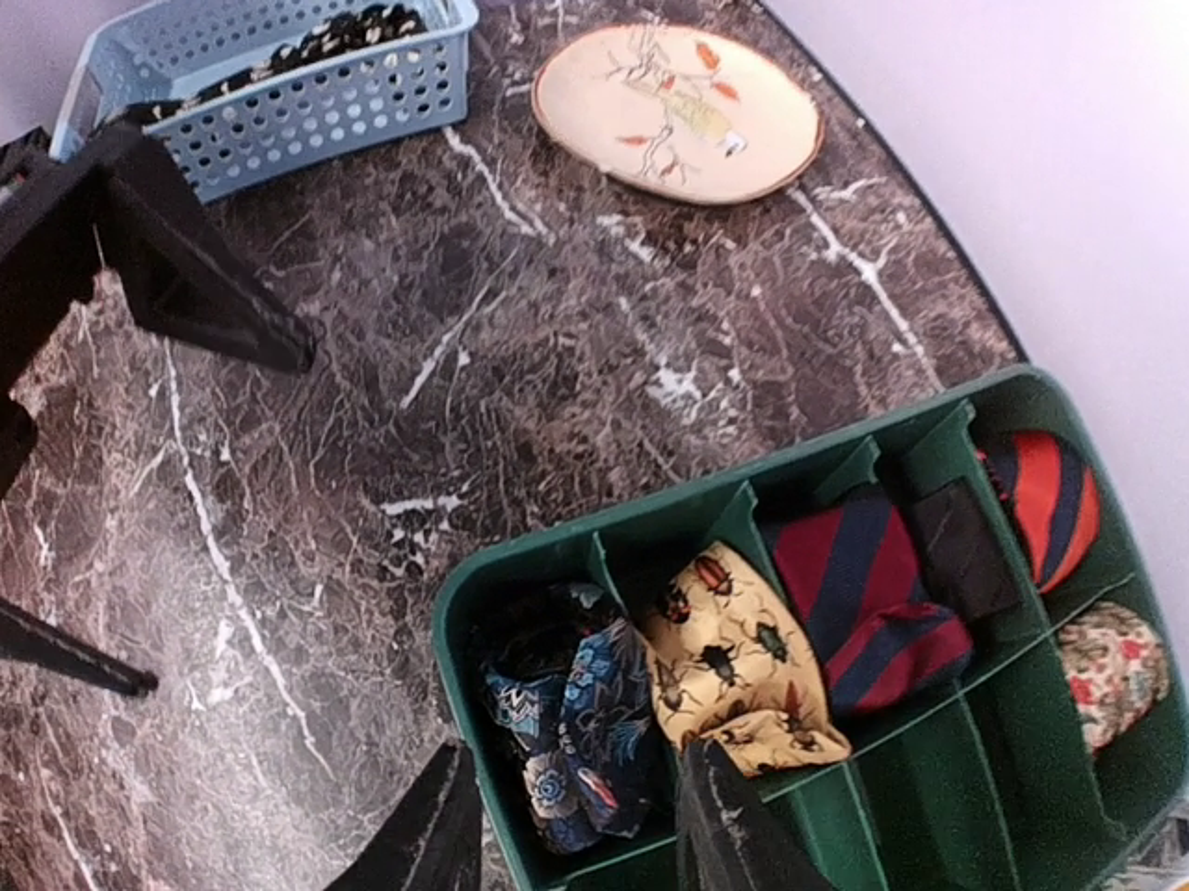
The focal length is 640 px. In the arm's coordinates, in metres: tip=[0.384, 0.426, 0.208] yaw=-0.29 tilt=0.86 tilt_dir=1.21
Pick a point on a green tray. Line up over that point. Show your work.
Green tray: pixel (972, 789)
Where the gripper would land: (556, 740)
Gap right in the image ≈ 0.176 m
Gap up in the image ≈ -0.040 m
Image right, in the arm's axes = (cos(yaw), sin(yaw)) = (cos(-0.29), sin(-0.29)) = (0.958, -0.286)
Image up, in the arm's axes = (-sin(yaw), cos(yaw)) = (0.286, 0.958)
Move = gap right × image right + gap up × image up = 0.176 × (0.958, -0.286) + (-0.040) × (0.286, 0.958) = (0.157, -0.089) m
Goal = tip + move = (0.384, 0.426) + (0.157, -0.089) = (0.541, 0.337) m
Length of the move = √(0.157² + (-0.089)²) = 0.180 m
Lined up to begin with (within 0.02 m)? 0.180 ≥ 0.02, so no
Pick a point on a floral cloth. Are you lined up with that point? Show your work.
Floral cloth: pixel (567, 676)
Where the gripper would land: (556, 740)
Gap right in the image ≈ 0.003 m
Gap up in the image ≈ 0.021 m
Image right, in the arm's axes = (cos(yaw), sin(yaw)) = (cos(-0.29), sin(-0.29)) = (0.958, -0.286)
Image up, in the arm's axes = (-sin(yaw), cos(yaw)) = (0.286, 0.958)
Move = gap right × image right + gap up × image up = 0.003 × (0.958, -0.286) + 0.021 × (0.286, 0.958) = (0.009, 0.019) m
Goal = tip + move = (0.384, 0.426) + (0.009, 0.019) = (0.393, 0.445) m
Length of the move = √(0.009² + 0.019²) = 0.021 m
Lined up (within 0.02 m)? 0.021 ≥ 0.02, so no
